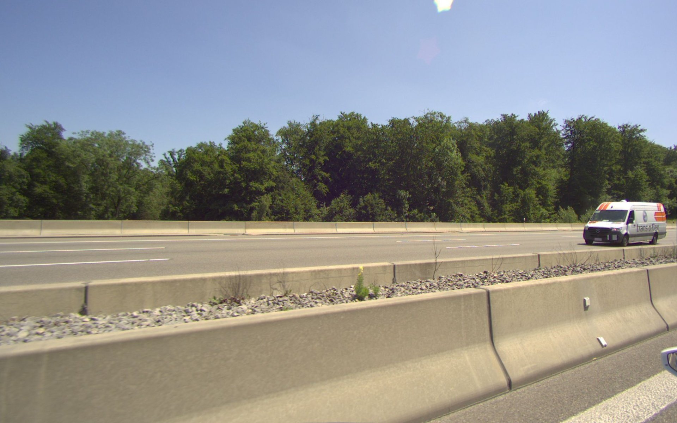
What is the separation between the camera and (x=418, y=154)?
67623 mm

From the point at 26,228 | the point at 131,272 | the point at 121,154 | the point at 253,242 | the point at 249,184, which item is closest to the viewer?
the point at 131,272

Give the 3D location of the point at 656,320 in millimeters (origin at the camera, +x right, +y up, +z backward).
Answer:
(4334, -1407, -4774)

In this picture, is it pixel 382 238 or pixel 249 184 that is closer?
pixel 382 238

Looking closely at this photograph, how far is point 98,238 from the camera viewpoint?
16217 mm

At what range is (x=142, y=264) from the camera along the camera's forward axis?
357 inches

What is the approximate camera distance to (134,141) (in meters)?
73.9

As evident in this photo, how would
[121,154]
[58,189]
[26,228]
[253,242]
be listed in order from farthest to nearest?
[121,154]
[58,189]
[26,228]
[253,242]

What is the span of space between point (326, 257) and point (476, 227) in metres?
27.1

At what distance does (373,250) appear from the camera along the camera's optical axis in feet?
45.2

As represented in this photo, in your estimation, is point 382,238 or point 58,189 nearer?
point 382,238

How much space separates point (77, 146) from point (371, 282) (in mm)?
80371

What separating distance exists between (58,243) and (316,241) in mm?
10494

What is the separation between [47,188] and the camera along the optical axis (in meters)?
61.5

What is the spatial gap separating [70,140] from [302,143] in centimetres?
4356

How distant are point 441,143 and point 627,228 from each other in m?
50.1

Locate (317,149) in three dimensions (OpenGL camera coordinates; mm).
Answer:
(-4808, 12374, -69449)

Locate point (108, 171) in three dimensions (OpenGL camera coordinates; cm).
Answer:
(-4385, 767, -6539)

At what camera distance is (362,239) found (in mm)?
18485

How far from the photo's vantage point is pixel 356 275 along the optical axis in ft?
14.9

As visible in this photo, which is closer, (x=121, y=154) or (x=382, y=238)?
(x=382, y=238)

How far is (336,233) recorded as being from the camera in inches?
909

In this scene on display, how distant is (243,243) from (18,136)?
7427 centimetres
